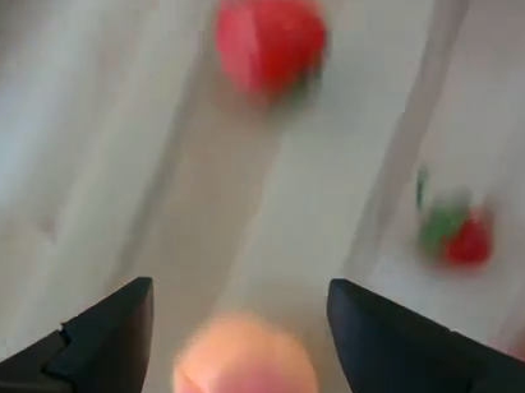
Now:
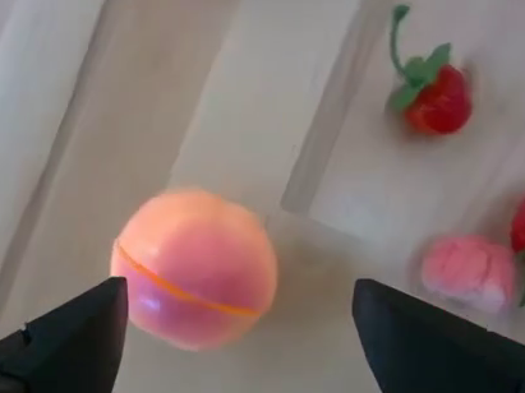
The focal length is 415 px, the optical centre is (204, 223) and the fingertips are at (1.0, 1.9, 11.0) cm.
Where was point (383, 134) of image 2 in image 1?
[416, 267]
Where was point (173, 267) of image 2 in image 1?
[228, 392]
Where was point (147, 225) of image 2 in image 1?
[206, 351]
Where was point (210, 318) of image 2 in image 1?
out of view
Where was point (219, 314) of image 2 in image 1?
out of view
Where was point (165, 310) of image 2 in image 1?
out of view
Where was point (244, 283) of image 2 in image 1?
out of view
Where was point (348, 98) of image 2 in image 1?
[382, 233]
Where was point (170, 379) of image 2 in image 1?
out of view
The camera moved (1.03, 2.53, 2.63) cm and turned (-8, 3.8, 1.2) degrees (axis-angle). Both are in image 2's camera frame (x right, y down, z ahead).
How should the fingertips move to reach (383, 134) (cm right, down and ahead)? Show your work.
Same point in image 1: (416, 267)
Lens distortion: small
Corrected for the turn = (416, 267) rotated by (8, -3.8, -1.2) degrees = (382, 204)
Disparity in y = 204 - 134 = 70 px
Pixels from centre = 204 - 223 = -19 px
Depth = (focal length × move down - pixels from centre × move ahead) / disparity = (415 × 2.53 - (-19) × 2.63) / 70 = (1049.95 - (-49.97)) / 70 = 1099.92 / 70 = 15.7 cm
Right of the camera = (x - centre x) × depth / focal length = (383 - 204) × 15.7 / 415 = 6.8 cm
Down from the camera = (y - centre y) × depth / focal length = (134 - 223) × 15.7 / 415 = -3.4 cm
From the fingertips = (right, down, depth) - fingertips = (6.8, -3.4, 15.7) - (1.0, 1.9, 11.0) = (5.8, -5.3, 4.7) cm
Between the fingers? no
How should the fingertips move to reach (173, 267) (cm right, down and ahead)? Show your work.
Same point in image 1: (228, 392)
Lens distortion: small
Corrected for the turn = (228, 392) rotated by (8, -3.8, -1.2) degrees = (203, 327)
Disparity in y = 327 - 267 = 60 px
Pixels from centre = 327 - 223 = 104 px
Depth = (focal length × move down - pixels from centre × move ahead) / disparity = (415 × 2.53 - 104 × 2.63) / 60 = (1049.95 - 273.52) / 60 = 776.43 / 60 = 12.9 cm
Right of the camera = (x - centre x) × depth / focal length = (173 - 204) × 12.9 / 415 = -1.0 cm
Down from the camera = (y - centre y) × depth / focal length = (267 - 223) × 12.9 / 415 = 1.4 cm
From the fingertips = (right, down, depth) - fingertips = (-1.0, 1.4, 12.9) - (1.0, 1.9, 11.0) = (-2.0, -0.5, 1.9) cm
Between the fingers? no
